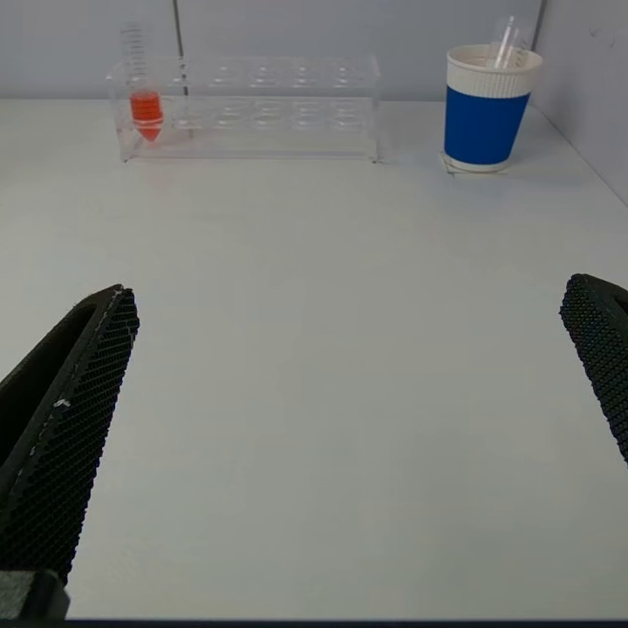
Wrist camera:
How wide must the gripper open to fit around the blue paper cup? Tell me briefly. Width-wise, the blue paper cup comes in at 6.4 cm.
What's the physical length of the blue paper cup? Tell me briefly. Lengthwise, the blue paper cup comes in at around 11.1 cm.
